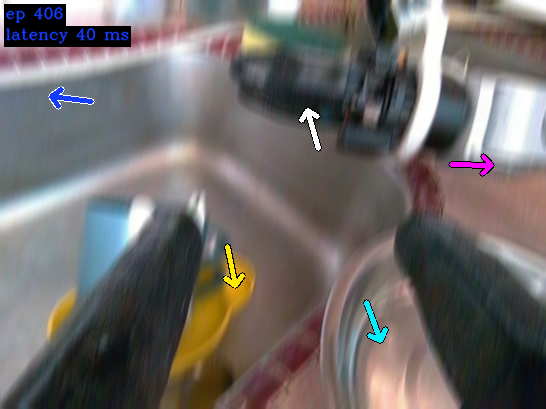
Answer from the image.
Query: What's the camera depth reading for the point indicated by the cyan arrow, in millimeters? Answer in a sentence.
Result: The point indicated by the cyan arrow has a depth from the camera of 154 millimeters.
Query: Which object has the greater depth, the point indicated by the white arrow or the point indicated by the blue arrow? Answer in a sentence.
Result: Measured from the camera, the farther of the point indicated by the white arrow and the point indicated by the blue arrow is the point indicated by the blue arrow.
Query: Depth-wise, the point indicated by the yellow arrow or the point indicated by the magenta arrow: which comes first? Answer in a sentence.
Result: Weighing the point indicated by the yellow arrow against the point indicated by the magenta arrow for camera distance, the nearer is the point indicated by the magenta arrow.
